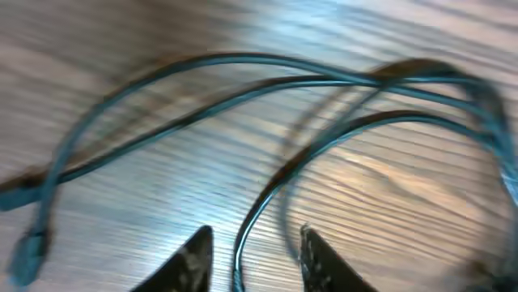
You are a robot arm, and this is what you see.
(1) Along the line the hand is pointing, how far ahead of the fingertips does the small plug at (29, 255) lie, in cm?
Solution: 3.2 cm
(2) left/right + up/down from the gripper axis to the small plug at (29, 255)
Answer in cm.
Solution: left: 12.7 cm, down: 4.5 cm
